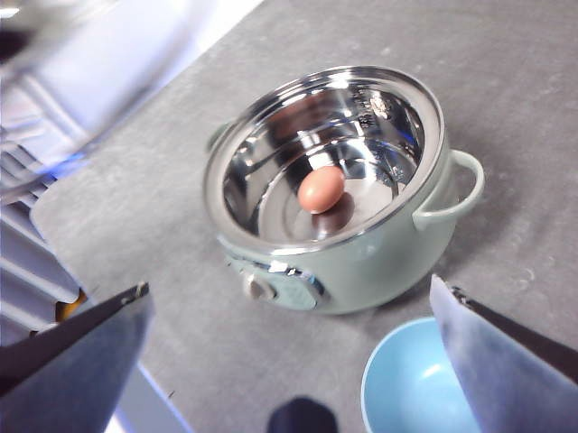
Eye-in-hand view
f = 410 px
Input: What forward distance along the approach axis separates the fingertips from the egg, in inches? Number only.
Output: 11.0
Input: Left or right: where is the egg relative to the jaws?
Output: right
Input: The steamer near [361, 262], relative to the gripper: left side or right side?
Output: right
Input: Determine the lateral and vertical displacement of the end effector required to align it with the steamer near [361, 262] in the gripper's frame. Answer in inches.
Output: right by 2.1; down by 3.2
